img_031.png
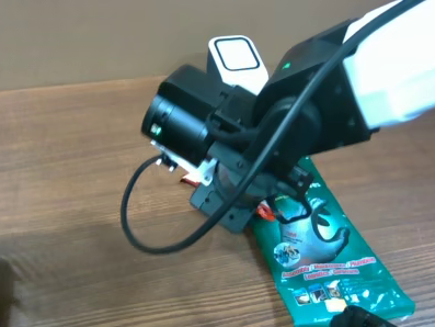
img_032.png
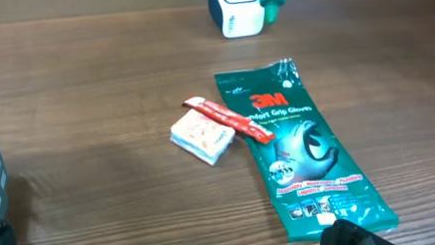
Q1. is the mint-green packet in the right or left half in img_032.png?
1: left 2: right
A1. 2

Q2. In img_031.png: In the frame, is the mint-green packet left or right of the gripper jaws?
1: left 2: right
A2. 2

